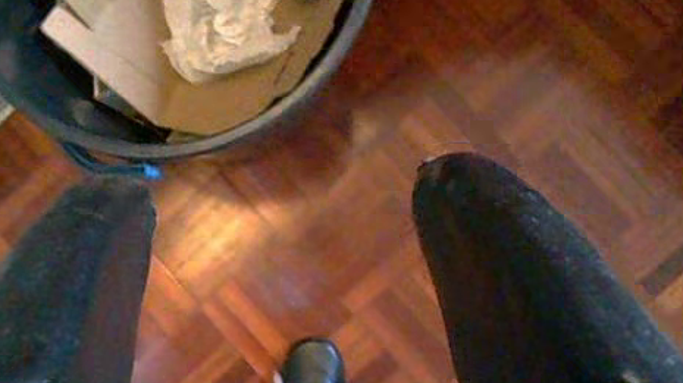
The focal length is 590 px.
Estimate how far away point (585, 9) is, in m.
0.649
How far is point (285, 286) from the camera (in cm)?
66.0
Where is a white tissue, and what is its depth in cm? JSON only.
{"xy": [221, 18], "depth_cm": 51.1}
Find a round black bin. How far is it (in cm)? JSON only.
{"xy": [33, 84], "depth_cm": 47.4}
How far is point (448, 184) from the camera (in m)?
0.091
